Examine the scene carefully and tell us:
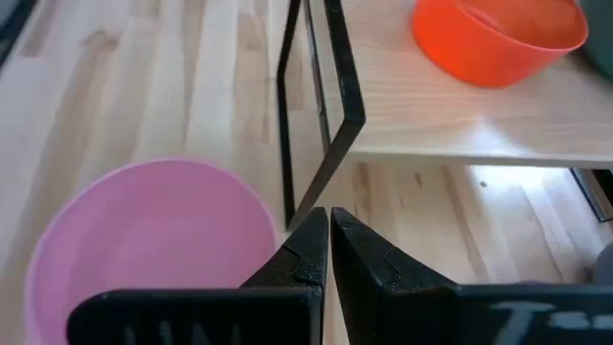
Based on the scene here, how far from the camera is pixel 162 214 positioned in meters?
0.263

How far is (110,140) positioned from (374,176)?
10.97 inches

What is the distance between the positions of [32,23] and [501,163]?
50.2 cm

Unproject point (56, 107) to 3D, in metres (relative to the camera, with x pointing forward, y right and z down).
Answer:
(0.315, -0.252, -0.067)

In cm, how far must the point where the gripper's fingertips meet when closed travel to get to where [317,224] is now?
2.1

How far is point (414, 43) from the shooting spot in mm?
243

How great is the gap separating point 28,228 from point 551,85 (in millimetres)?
448

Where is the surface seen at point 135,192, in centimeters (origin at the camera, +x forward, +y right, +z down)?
(24.1, -13.0, 1.4)

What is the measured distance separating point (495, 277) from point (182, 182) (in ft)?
1.055

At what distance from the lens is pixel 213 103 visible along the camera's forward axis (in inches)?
14.02

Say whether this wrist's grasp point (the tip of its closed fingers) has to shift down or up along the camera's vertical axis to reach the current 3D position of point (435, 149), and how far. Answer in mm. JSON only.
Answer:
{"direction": "up", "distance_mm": 34}

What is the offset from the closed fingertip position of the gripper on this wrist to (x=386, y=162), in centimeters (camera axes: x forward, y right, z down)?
(8.4, 4.1, -2.5)

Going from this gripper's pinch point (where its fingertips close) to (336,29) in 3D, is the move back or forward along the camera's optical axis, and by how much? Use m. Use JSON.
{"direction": "forward", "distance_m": 0.068}

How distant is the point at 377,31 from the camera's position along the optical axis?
0.241 meters

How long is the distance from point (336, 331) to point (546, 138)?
8.71 inches

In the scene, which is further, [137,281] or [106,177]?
[137,281]

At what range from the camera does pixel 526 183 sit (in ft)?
1.297

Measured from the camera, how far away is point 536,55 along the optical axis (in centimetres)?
19.3

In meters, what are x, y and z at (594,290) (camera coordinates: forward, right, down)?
(0.036, 0.034, 0.014)

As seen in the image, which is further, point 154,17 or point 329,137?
point 154,17

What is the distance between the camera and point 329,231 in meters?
0.088

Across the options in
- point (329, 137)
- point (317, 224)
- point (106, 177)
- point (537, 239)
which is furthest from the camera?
point (537, 239)

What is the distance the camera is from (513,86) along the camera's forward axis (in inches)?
9.54

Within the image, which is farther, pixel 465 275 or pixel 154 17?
pixel 154 17

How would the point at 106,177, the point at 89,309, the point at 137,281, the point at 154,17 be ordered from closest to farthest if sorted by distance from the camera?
the point at 89,309, the point at 106,177, the point at 137,281, the point at 154,17

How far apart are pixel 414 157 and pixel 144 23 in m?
0.383

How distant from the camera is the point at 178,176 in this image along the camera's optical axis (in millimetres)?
246
